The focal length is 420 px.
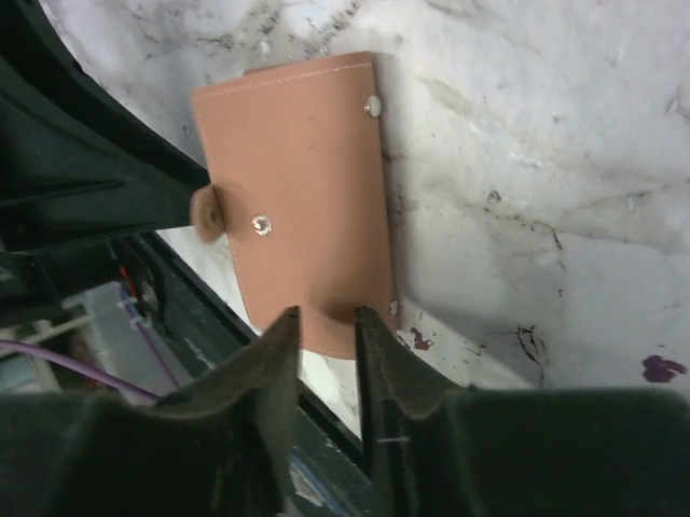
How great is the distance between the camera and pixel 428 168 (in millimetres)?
134

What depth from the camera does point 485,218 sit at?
0.125 meters

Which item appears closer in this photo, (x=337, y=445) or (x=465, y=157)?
(x=465, y=157)

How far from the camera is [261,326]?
185 mm

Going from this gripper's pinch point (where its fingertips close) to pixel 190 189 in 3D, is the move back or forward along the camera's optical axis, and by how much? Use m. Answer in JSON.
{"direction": "forward", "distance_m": 0.041}

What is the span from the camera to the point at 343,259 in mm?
144

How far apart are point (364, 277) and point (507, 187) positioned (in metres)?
0.055

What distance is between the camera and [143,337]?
52.1 cm

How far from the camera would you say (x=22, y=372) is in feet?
7.123

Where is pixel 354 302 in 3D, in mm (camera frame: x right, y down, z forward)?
(2, 14, 149)

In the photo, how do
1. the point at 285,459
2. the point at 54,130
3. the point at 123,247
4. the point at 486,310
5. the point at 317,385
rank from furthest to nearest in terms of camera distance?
the point at 123,247
the point at 317,385
the point at 54,130
the point at 486,310
the point at 285,459

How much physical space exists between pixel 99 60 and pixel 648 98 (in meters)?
0.343

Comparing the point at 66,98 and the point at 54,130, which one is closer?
the point at 54,130

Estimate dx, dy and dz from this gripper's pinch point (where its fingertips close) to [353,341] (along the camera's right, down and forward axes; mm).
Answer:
(8, 10, 8)

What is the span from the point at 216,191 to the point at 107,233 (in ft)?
0.195

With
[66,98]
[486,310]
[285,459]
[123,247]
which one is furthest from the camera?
[123,247]

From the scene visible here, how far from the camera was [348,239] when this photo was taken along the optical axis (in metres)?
0.141

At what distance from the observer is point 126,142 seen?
0.196 m

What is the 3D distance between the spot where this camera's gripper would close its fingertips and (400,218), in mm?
42

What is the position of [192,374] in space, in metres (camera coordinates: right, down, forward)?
(-0.157, 0.114, 0.424)

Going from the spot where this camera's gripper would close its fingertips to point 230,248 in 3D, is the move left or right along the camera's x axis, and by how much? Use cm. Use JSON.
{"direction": "left", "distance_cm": 4.4}

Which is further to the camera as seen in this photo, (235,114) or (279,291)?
(279,291)

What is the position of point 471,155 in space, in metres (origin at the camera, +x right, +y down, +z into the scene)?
(0.035, -0.030, 0.121)

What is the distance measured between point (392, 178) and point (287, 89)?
45 millimetres

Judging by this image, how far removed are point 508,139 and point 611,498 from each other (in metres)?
0.100

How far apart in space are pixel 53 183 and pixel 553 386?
205mm

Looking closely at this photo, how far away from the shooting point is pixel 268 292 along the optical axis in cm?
17.3
